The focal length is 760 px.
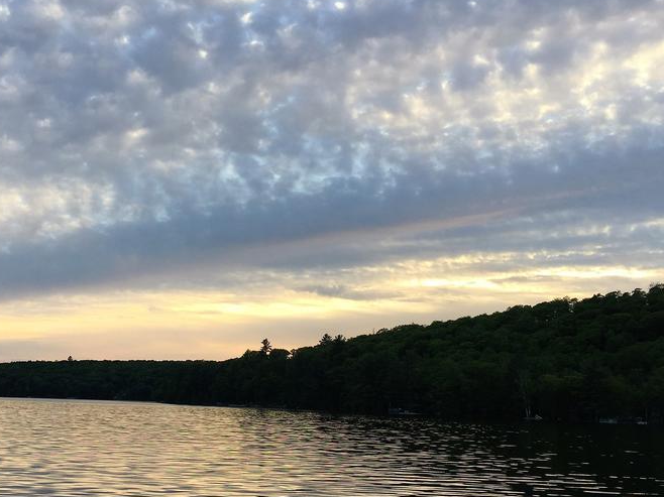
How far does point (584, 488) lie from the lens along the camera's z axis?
152 ft

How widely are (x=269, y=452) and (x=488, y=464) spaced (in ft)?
59.9

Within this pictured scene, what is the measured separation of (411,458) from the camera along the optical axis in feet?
215

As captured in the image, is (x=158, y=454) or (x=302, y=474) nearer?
(x=302, y=474)

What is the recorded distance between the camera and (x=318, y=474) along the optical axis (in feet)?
157

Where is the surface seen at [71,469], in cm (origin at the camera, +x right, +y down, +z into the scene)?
(-1576, 1342, 4431)

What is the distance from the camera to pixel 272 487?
1559 inches

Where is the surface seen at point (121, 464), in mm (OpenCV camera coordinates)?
(-13940, 14384, 48902)

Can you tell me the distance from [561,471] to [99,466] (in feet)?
109

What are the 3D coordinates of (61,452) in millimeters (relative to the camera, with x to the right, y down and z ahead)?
(-20983, 15871, 56777)

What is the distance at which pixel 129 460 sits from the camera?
52202mm

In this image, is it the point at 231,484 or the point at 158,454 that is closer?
the point at 231,484

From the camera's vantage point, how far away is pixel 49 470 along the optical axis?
43256mm

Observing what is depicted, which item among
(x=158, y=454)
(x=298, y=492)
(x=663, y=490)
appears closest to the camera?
(x=298, y=492)

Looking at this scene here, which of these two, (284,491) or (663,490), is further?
(663,490)

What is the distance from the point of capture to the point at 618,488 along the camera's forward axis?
4663cm

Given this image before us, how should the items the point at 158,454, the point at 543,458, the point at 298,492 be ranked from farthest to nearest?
1. the point at 543,458
2. the point at 158,454
3. the point at 298,492

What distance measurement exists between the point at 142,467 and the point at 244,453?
54.9ft

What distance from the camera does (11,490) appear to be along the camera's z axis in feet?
110

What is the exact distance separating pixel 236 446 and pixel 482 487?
1292 inches

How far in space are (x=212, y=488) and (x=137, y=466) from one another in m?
12.0

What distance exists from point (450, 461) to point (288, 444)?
2022 cm

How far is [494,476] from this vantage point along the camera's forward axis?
51693 millimetres
